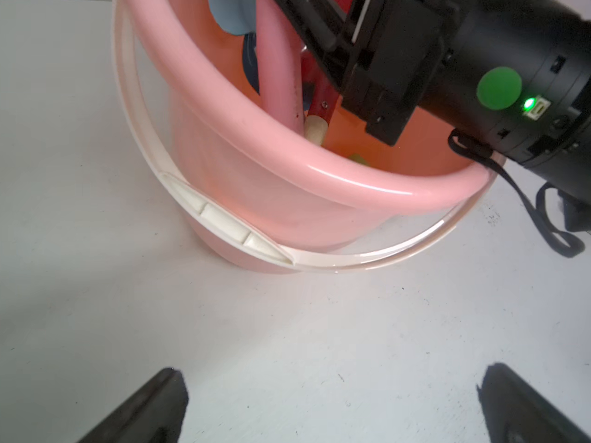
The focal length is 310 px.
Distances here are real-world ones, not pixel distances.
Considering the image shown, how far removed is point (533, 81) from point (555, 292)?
1.315 feet

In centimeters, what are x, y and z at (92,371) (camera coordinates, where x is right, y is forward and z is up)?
(-12.6, 22.2, -8.8)

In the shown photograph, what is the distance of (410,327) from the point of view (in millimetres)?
295

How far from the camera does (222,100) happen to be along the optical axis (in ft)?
0.354

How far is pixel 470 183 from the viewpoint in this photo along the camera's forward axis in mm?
134

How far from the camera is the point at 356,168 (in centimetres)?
11.6

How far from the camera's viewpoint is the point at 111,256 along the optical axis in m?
0.257

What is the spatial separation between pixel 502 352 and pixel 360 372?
17.0cm

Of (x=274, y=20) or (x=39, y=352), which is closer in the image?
(x=274, y=20)

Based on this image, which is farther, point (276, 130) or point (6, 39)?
point (6, 39)

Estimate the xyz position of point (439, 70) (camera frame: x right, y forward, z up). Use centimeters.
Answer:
(5.8, 11.5, 5.7)

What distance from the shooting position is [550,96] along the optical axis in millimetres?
103

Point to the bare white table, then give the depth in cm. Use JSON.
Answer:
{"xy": [42, 171], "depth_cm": 27.3}

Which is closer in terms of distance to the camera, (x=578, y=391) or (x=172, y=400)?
(x=172, y=400)

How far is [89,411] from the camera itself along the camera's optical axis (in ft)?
0.695

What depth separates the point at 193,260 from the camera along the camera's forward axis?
27.1 centimetres

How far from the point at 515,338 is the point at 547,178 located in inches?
11.11

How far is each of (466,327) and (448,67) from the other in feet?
0.929
